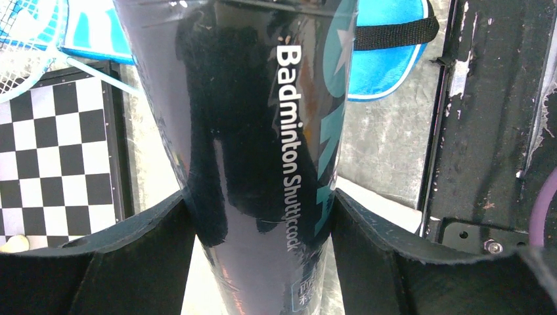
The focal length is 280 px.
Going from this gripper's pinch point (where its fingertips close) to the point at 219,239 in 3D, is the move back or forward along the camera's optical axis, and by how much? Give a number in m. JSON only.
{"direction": "back", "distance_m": 0.039}

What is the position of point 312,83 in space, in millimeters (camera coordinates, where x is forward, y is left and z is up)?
(77, -10, 21)

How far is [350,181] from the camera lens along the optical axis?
260 mm

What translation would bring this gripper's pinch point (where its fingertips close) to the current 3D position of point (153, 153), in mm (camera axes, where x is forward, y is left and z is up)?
(171, 135, 24)

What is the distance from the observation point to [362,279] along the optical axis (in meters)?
0.095

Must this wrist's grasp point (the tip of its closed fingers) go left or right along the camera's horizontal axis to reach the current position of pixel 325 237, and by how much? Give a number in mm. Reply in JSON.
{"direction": "right", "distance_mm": 27}

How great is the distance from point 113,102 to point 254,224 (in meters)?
0.283

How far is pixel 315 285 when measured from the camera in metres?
0.141

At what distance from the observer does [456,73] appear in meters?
0.234

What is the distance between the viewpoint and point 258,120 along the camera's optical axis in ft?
0.255

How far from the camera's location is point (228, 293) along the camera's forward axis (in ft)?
0.449

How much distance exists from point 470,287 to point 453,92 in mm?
233

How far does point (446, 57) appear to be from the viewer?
235mm

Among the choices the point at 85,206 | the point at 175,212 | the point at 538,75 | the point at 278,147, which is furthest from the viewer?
the point at 85,206

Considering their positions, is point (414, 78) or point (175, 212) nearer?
point (175, 212)

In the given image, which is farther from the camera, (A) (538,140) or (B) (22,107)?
(B) (22,107)

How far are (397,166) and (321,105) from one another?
0.194m

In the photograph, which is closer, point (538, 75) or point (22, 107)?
point (538, 75)

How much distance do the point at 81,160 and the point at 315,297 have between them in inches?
12.13

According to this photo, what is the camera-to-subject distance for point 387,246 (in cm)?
7.7

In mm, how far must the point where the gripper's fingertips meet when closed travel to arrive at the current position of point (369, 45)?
161

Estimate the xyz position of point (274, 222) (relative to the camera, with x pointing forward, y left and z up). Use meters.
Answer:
(0.101, 0.001, -0.023)

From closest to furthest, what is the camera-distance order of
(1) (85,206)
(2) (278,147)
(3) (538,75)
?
(2) (278,147) < (3) (538,75) < (1) (85,206)

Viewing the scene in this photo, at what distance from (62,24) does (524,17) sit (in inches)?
17.95

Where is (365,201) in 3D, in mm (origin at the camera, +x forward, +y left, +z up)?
(251, -78, -38)

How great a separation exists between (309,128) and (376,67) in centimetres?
17.9

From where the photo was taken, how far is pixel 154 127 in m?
0.319
